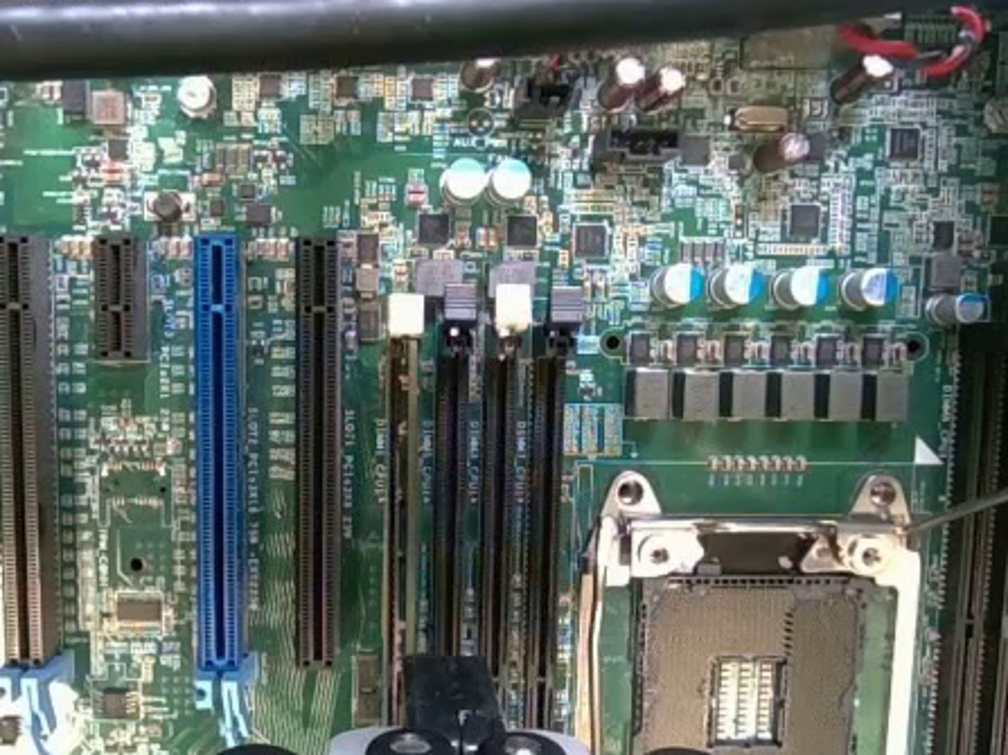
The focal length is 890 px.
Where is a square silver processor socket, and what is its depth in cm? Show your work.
Pixel: (754, 674)
Edge pixels: (633, 640), (917, 647)
Size in the image = √((917 - 633)² + (647 - 640)²) = 284 px
True size ≈ 6.5 cm
Depth = focal length × true size / size in the image = 890 × 6.5 / 284 = 20.4 cm
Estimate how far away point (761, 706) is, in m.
0.199
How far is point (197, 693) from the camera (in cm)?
18.6
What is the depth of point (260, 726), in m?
0.199
